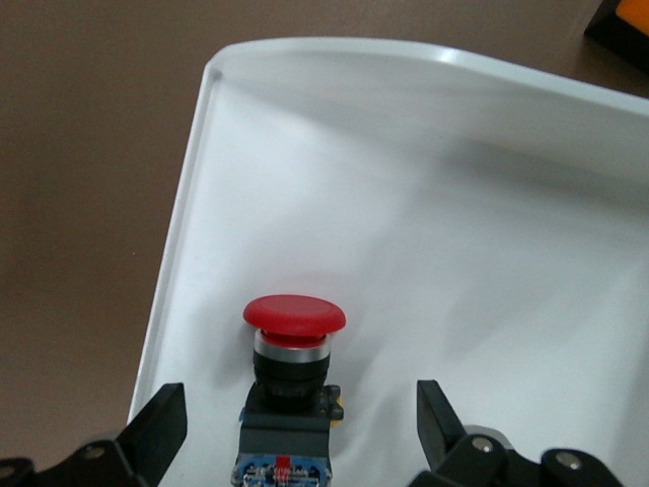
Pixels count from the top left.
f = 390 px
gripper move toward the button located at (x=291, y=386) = 0.002 m to the left, then 0.011 m up, then 0.020 m back
